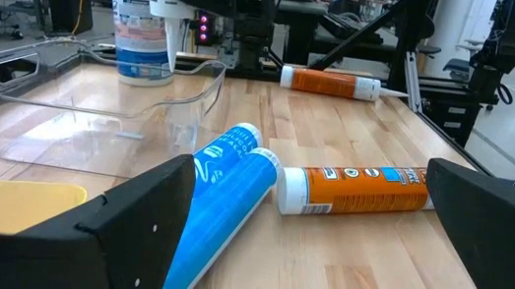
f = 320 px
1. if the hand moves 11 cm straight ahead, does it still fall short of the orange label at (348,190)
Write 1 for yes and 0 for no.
1
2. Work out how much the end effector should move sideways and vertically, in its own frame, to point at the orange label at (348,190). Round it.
To line the gripper up with the orange label at (348,190) in its own frame, it should move 5 cm to the right and 13 cm down.
